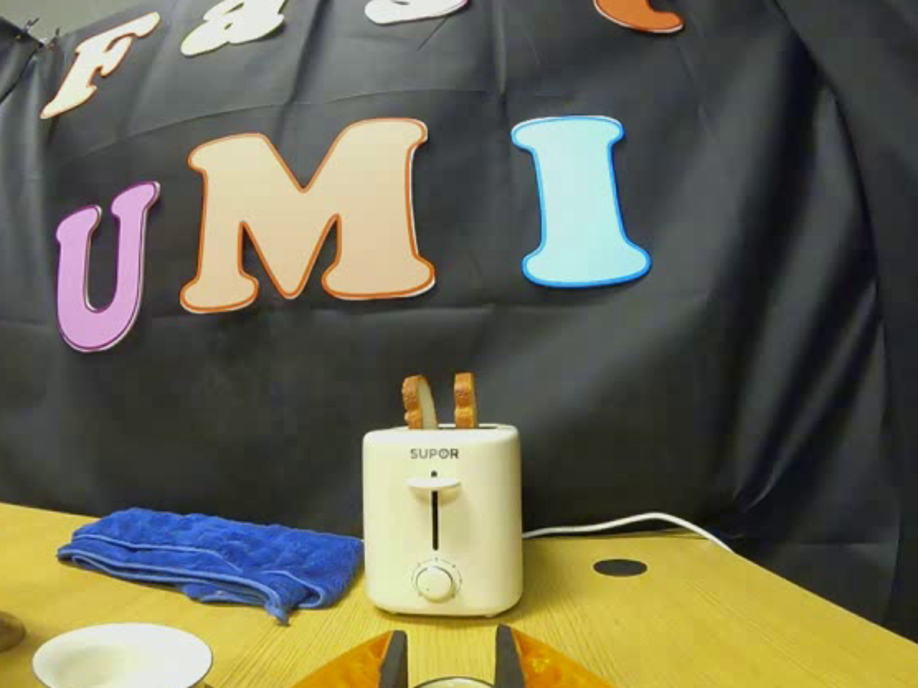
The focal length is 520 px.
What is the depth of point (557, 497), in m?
0.697
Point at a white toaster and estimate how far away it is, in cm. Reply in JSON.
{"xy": [436, 474], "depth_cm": 40.8}
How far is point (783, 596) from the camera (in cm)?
38.6
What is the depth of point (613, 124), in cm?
68.0
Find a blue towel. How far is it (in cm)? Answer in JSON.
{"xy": [283, 570], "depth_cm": 47.2}
